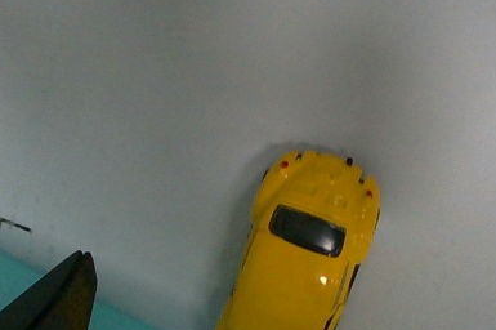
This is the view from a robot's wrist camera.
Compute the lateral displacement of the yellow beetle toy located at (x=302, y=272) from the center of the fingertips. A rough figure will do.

1 cm right

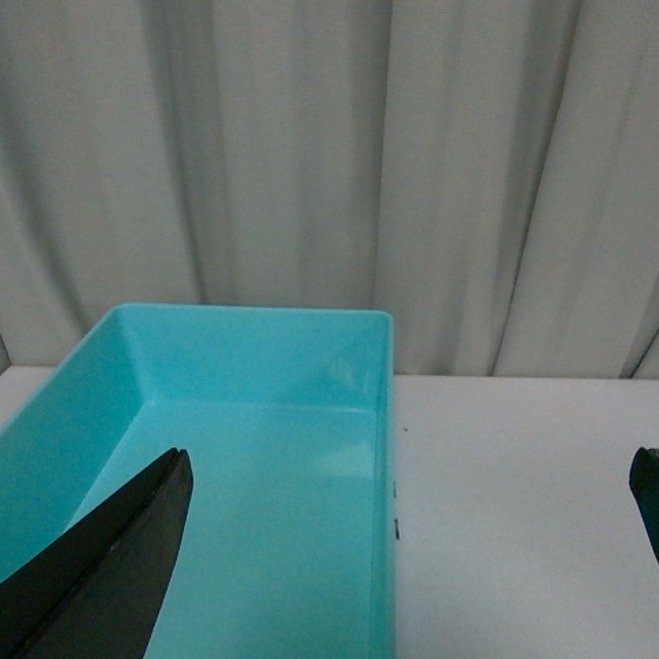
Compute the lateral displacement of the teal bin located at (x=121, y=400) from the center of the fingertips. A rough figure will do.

21 cm left

